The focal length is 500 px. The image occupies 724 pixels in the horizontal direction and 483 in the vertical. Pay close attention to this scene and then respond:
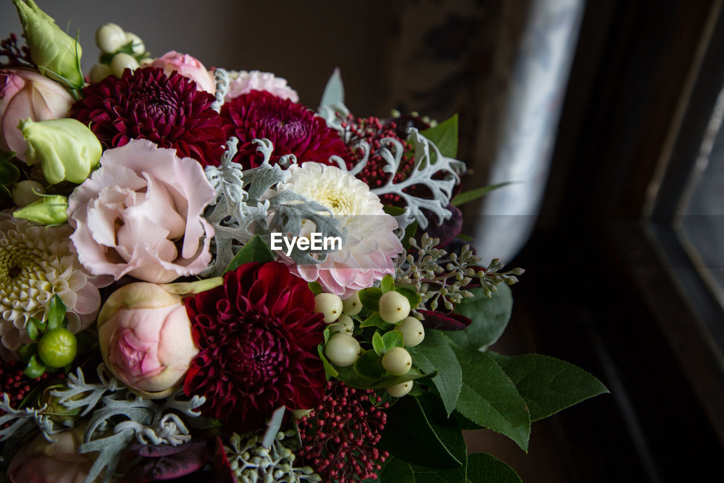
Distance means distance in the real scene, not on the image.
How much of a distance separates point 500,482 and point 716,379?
76 cm

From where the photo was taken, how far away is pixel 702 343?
36.8 inches

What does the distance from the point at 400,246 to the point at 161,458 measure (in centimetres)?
19

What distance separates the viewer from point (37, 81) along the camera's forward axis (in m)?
0.33

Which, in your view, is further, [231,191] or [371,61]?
[371,61]

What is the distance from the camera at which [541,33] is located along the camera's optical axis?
882 mm

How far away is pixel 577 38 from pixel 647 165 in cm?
31

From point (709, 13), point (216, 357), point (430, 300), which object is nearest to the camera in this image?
point (216, 357)

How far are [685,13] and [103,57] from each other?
3.30 feet

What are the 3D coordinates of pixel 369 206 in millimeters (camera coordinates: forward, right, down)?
(333, 5, -23)

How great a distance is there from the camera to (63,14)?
0.77 meters

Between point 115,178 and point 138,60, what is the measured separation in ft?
0.69

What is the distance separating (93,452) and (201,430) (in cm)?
6

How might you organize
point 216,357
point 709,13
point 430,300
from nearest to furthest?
point 216,357, point 430,300, point 709,13

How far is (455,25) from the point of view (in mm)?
1009

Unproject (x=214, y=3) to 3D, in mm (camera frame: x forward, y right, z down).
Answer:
(724, -212, -343)

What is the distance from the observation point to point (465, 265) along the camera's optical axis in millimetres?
315

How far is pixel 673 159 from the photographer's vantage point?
1.05 metres

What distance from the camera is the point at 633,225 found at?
3.80ft

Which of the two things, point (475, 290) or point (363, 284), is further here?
point (475, 290)

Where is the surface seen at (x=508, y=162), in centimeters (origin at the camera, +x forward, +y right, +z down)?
(104, 30, -16)

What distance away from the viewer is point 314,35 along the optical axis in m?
0.73

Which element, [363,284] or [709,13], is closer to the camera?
[363,284]
